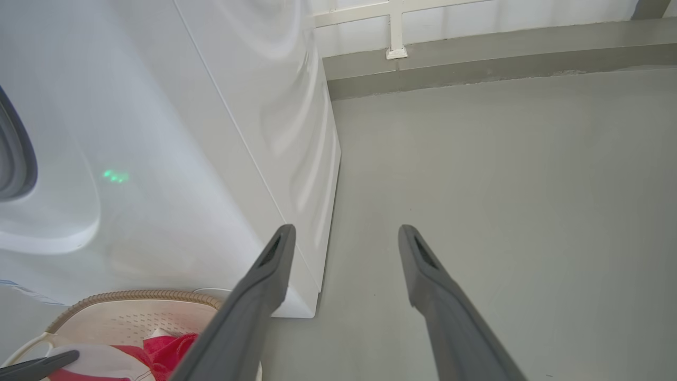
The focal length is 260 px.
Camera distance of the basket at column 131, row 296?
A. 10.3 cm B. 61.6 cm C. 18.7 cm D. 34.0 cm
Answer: D
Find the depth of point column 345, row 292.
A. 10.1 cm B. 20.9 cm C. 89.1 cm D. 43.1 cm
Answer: D
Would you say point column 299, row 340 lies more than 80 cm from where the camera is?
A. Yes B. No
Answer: B
